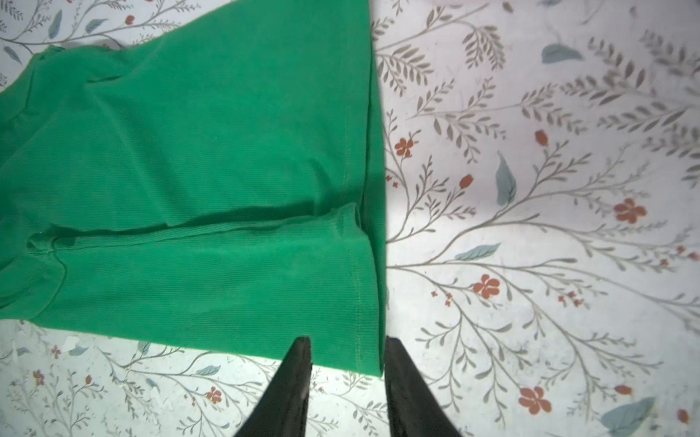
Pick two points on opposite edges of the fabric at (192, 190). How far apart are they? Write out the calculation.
Real size ≈ 26.5 cm
Edges: (192, 23), (192, 346)
Size in the image = 346 - 23 = 323 px
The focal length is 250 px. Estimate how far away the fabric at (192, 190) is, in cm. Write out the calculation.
Distance = focal length * real size / size in the image = 250 * 26.5 / 323 = 20.5 cm
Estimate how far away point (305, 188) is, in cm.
19.1
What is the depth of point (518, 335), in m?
0.163
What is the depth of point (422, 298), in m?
0.177
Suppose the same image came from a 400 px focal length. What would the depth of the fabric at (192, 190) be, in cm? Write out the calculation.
Distance = focal length * real size / size in the image = 400 * 26.5 / 323 = 32.8 cm
